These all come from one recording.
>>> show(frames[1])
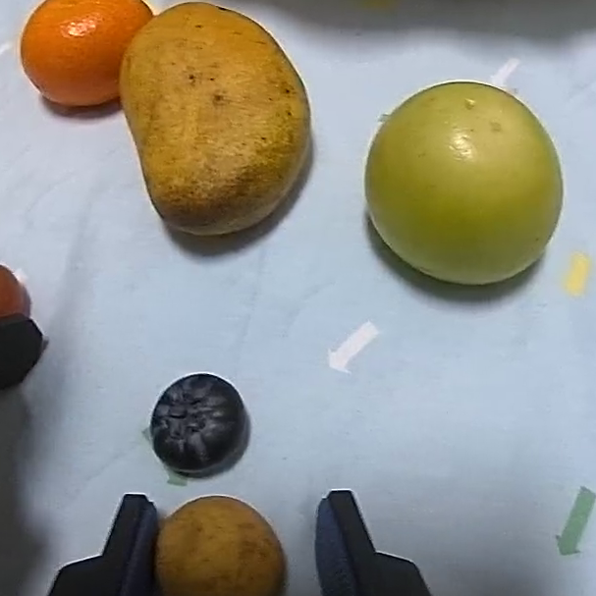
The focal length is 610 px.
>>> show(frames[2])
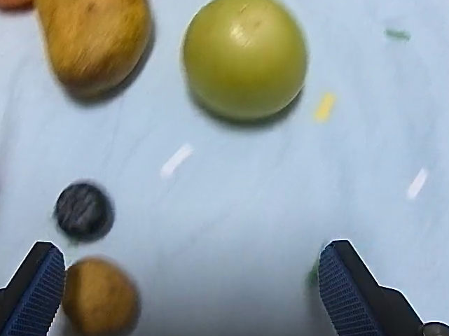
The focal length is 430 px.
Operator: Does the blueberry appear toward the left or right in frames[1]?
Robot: Left
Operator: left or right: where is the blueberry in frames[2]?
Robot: Left
